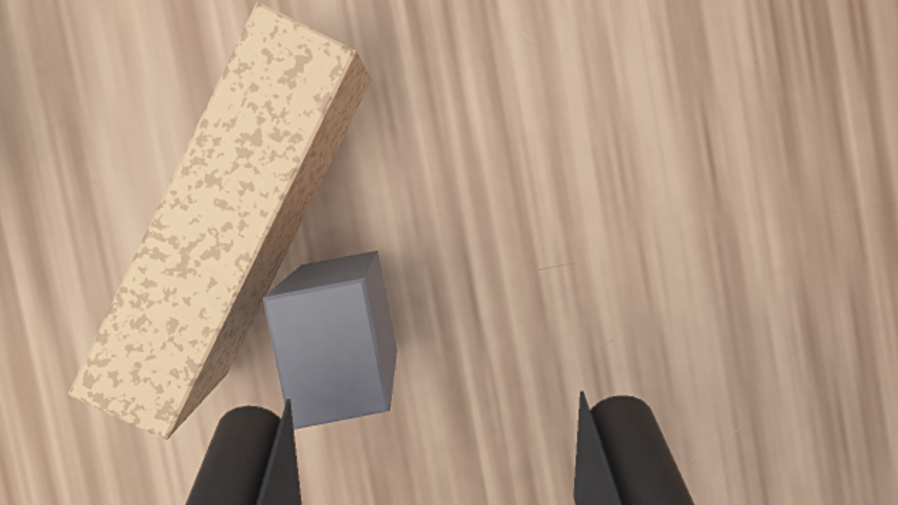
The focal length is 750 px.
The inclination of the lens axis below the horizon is 83°.
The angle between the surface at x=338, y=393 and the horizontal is 0°.
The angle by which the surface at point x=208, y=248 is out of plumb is 90°.
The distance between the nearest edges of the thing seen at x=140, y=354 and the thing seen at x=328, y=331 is 0.5 centimetres.
